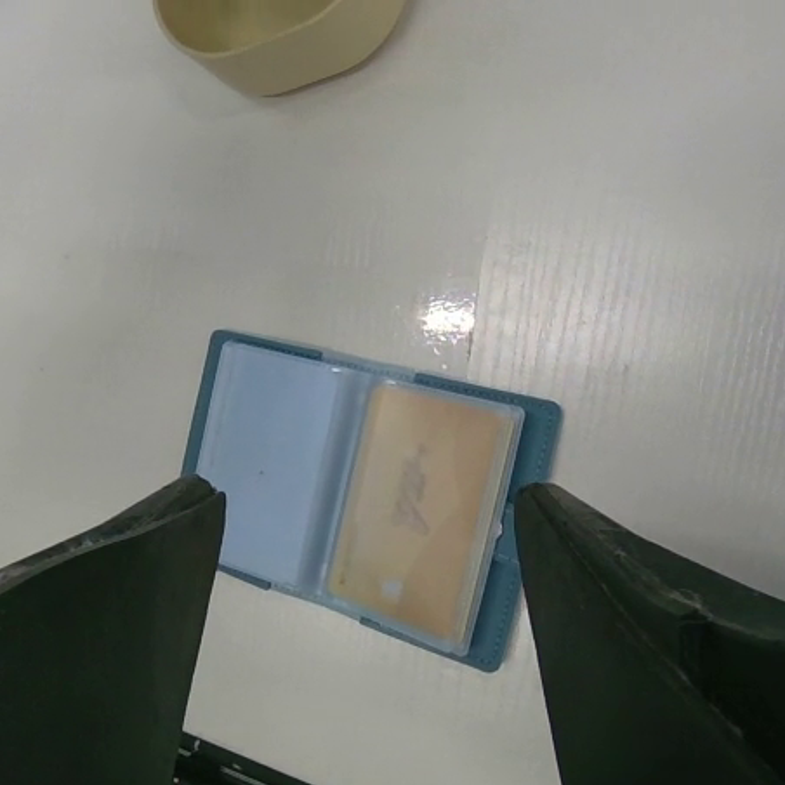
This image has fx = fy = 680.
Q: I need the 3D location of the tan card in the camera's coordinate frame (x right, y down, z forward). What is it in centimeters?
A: 1.9, 3.5, 26.4
